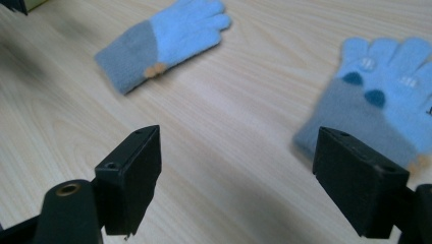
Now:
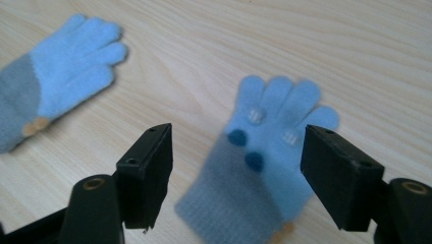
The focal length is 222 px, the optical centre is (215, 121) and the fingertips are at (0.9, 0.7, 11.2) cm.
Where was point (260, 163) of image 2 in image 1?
[382, 101]
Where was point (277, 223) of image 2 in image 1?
[411, 153]
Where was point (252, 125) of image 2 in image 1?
[364, 71]
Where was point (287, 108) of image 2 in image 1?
[399, 59]
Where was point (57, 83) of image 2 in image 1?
[172, 40]
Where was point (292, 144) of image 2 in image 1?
[412, 86]
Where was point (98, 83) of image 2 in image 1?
[208, 42]
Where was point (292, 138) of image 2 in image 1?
[411, 81]
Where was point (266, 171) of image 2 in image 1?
[388, 109]
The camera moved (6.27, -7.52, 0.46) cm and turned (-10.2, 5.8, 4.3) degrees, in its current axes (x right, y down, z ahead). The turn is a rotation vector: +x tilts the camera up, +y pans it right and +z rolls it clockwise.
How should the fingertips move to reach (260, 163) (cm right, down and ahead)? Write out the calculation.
Match in image 1: (382, 101)
Lens distortion: small
With the camera's turn undone = (382, 101) rotated by (10.2, -5.8, -4.3) degrees = (351, 51)
Parallax in y = 51 − 163 = -112 px
Pixels from centre = 51 − 121 = -70 px
Depth = (focal length × move down − pixels from centre × move ahead) ÷ parallax = (222 × (-7.52) − (-70) × 0.46) ÷ (-112) = (-1669.44 − (-32.2)) ÷ (-112) = -1637.24 ÷ (-112) = 14.6 cm
Right of the camera = (x − centre x) × depth ÷ focal length = (260 − 215) × 14.6 ÷ 222 = 3.0 cm
Down from the camera = (y − centre y) × depth ÷ focal length = (163 − 121) × 14.6 ÷ 222 = 2.8 cm
Offset = (right, down, depth) − fingertips = (3.0, 2.8, 14.6) − (0.9, 0.7, 11.2) = (2.1, 2.1, 3.4) cm
If I closed now, would that point be between the fingertips? no
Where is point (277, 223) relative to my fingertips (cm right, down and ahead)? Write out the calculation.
Match in image 1: (411, 153)
Lens distortion: small
With the camera's turn undone = (411, 153) rotated by (10.2, -5.8, -4.3) degrees = (374, 100)
Parallax in y = 100 − 223 = -123 px
Pixels from centre = 100 − 121 = -21 px
Depth = (focal length × move down − pixels from centre × move ahead) ÷ parallax = (222 × (-7.52) − (-21) × 0.46) ÷ (-123) = (-1669.44 − (-9.66)) ÷ (-123) = -1659.78 ÷ (-123) = 13.5 cm
Right of the camera = (x − centre x) × depth ÷ focal length = (277 − 215) × 13.5 ÷ 222 = 3.8 cm
Down from the camera = (y − centre y) × depth ÷ focal length = (223 − 121) × 13.5 ÷ 222 = 6.2 cm
Offset = (right, down, depth) − fingertips = (3.8, 6.2, 13.5) − (0.9, 0.7, 11.2) = (2.9, 5.5, 2.3) cm
If I closed now, would that point be between the fingertips? no
